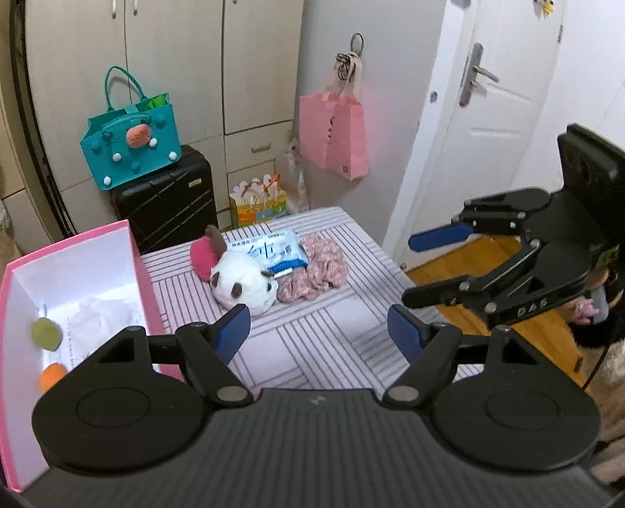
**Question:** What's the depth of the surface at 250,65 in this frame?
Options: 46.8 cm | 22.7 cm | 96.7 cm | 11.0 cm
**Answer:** 96.7 cm

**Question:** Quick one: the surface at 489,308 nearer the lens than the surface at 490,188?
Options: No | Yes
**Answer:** Yes

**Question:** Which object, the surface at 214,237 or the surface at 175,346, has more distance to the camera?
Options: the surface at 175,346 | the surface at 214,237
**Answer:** the surface at 214,237

